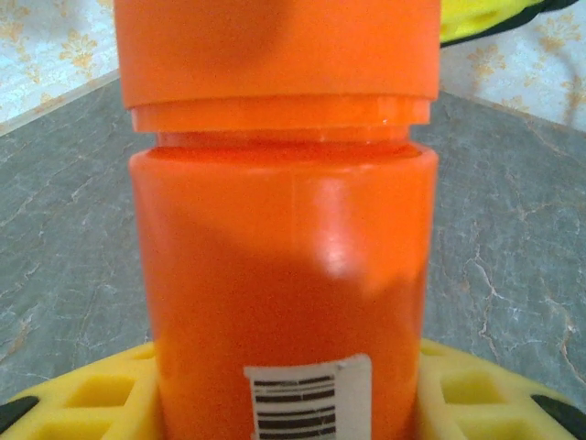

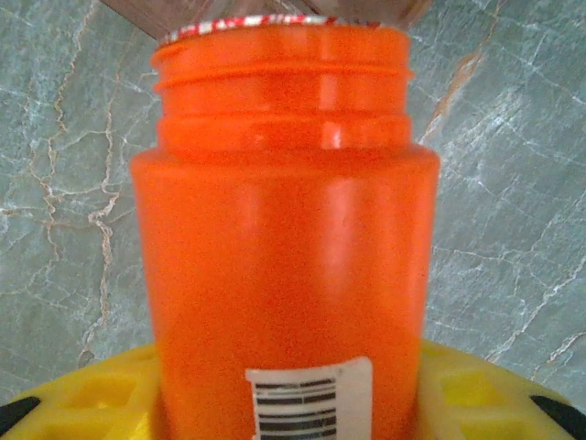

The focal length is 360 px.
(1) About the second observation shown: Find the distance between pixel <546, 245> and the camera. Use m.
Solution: 0.138
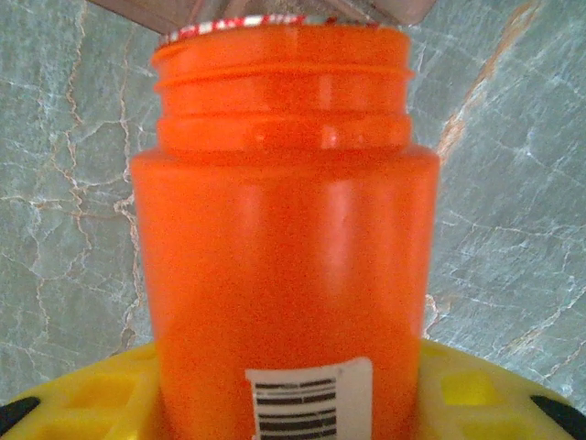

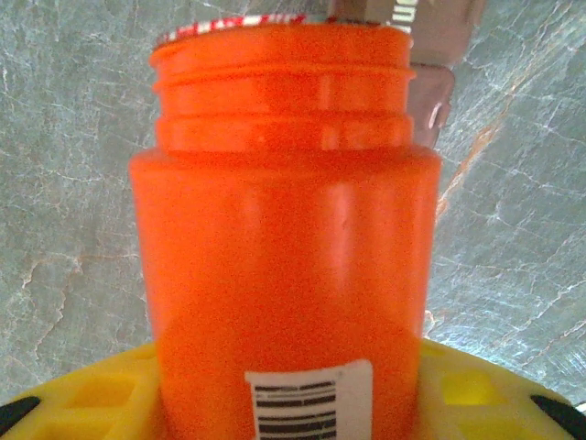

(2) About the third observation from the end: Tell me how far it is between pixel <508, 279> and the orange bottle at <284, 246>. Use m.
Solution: 0.129
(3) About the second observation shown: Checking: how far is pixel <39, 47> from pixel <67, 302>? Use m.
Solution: 0.085
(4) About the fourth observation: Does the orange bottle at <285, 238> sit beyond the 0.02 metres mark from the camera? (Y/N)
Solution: Y
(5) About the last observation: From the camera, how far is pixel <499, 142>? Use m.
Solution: 0.136
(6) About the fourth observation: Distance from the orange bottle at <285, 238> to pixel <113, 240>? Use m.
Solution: 0.147
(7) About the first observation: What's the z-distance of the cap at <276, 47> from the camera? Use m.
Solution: 0.043
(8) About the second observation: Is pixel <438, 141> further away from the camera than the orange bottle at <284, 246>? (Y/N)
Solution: Y
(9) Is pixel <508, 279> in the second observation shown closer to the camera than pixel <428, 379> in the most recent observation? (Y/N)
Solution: N
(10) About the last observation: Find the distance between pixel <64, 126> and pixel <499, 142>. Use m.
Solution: 0.169
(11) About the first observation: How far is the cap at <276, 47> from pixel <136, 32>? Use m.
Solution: 0.020
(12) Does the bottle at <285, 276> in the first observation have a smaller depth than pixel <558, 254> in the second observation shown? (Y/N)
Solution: Y
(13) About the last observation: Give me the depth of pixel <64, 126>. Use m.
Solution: 0.141
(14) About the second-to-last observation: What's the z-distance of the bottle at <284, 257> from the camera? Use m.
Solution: 0.048
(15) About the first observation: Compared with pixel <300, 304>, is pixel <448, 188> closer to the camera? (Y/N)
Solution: N
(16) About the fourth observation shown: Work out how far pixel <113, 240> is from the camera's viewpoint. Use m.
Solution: 0.171
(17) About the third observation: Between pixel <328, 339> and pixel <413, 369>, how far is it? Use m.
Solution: 0.022
